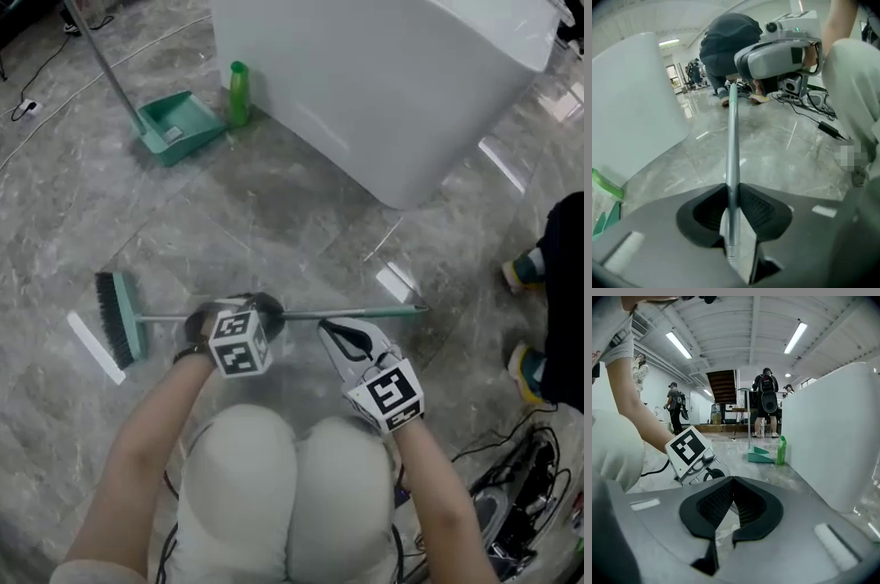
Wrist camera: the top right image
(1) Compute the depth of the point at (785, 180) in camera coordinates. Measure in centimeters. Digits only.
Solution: 23.8
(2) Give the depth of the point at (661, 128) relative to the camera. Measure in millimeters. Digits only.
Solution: 324
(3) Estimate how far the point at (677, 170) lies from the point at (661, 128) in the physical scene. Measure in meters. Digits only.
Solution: 0.218
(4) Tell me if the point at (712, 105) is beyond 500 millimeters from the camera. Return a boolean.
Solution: true
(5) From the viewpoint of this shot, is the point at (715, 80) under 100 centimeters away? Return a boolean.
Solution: true
